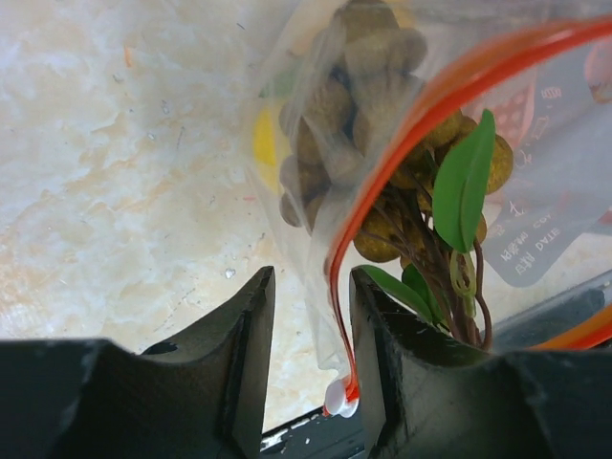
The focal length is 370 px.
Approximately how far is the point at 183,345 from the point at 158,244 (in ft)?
0.83

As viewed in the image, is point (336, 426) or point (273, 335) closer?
point (273, 335)

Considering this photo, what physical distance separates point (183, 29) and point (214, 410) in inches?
12.04

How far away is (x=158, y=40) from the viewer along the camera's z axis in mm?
285

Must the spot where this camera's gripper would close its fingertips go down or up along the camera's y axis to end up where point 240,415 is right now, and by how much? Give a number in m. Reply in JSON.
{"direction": "down", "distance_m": 0.022}

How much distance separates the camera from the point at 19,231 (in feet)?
0.90

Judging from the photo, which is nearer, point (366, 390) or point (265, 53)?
point (366, 390)

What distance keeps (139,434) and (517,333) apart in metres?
0.49

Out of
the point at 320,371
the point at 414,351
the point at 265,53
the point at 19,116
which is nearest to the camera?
the point at 414,351

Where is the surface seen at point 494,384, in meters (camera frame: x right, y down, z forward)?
(0.019, 0.016, 0.038)

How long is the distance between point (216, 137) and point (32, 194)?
142mm

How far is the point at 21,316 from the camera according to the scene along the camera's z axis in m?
0.28

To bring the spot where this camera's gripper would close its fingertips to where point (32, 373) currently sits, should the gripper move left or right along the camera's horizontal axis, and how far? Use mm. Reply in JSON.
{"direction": "left", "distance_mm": 26}

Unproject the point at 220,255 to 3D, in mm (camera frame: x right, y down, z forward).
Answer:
(-79, 22, 324)

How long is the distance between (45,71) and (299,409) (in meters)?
0.36

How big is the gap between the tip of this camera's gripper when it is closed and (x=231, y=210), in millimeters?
189

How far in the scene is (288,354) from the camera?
1.177 ft

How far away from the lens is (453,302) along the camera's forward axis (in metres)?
0.15

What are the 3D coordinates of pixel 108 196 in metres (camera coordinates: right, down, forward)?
(-0.158, -0.026, 0.290)

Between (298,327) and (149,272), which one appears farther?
(298,327)

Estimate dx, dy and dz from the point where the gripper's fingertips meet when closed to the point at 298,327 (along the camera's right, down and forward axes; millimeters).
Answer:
(-13, 74, 209)

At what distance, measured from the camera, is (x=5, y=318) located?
279mm

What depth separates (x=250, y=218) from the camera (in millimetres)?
328

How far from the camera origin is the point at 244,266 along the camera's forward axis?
0.33 meters

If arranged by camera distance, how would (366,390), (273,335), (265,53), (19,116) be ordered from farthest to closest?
1. (273,335)
2. (265,53)
3. (19,116)
4. (366,390)

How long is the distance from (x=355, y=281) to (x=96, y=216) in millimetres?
241

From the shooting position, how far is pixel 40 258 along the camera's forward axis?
0.28 metres
